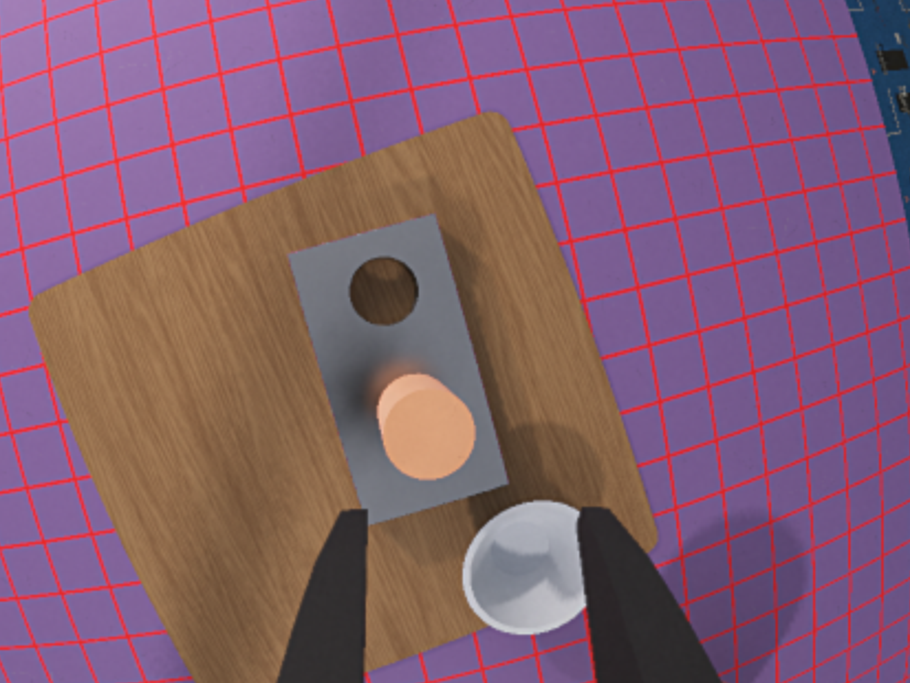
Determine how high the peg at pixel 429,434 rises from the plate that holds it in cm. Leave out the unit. 6.9
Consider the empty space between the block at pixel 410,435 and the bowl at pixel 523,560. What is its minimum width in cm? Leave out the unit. 1.4
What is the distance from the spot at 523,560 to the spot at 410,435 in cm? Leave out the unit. 16.1
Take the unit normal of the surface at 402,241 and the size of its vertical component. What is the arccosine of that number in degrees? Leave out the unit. 0
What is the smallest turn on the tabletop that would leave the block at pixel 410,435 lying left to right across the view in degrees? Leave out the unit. 74
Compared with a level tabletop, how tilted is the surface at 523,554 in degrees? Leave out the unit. 0
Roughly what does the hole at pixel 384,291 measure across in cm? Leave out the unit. 3.9
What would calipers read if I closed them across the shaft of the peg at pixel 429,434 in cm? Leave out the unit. 4.4
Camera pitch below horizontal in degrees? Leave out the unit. 81
